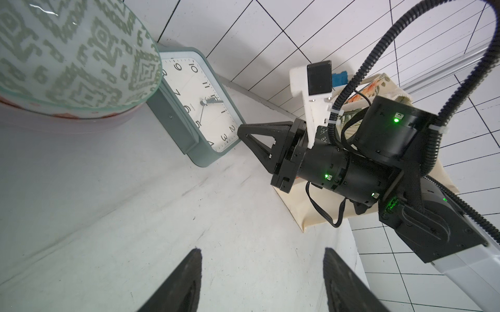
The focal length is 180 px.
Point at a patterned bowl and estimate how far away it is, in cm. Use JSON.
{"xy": [80, 63], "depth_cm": 14.9}
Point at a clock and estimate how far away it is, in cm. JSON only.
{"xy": [191, 105], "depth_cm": 23.0}
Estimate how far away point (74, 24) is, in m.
0.146
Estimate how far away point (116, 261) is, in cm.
15.4
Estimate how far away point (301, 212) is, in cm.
38.3
